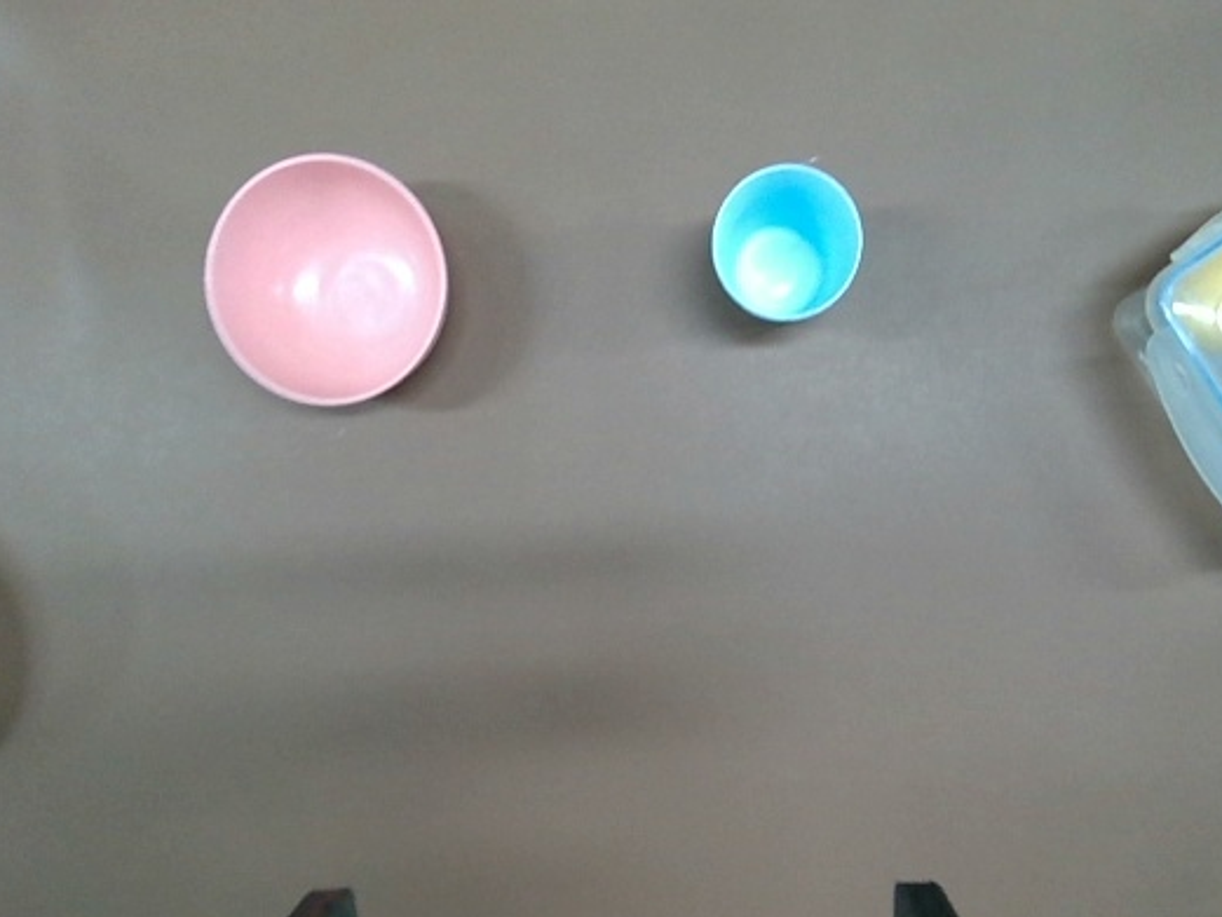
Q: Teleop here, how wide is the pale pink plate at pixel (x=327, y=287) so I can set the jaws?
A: About 13.1cm across.
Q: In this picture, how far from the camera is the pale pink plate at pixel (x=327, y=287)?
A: The camera is 53.8cm from the pale pink plate at pixel (x=327, y=287).
